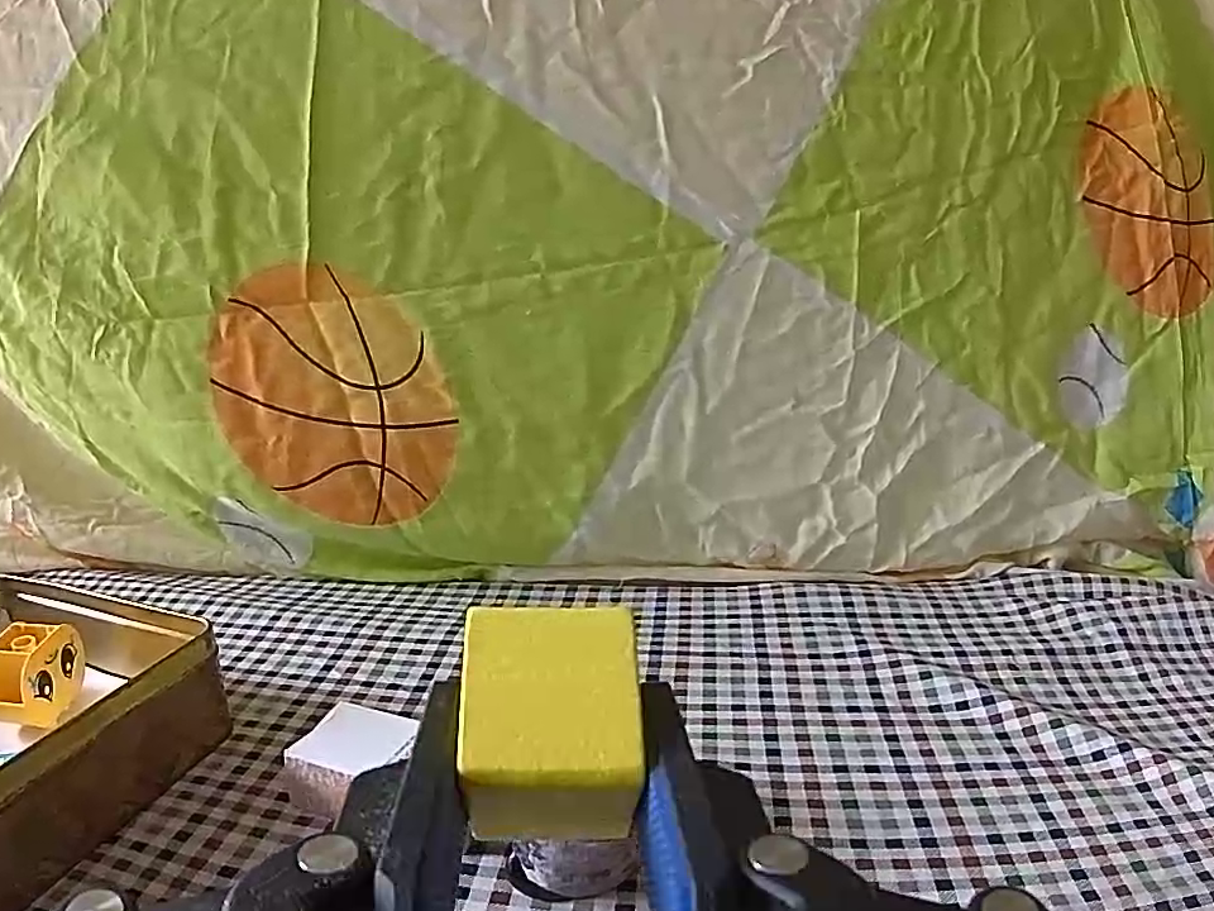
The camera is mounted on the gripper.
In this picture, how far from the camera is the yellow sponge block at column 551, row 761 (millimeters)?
98
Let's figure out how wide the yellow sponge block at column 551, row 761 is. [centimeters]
2.4
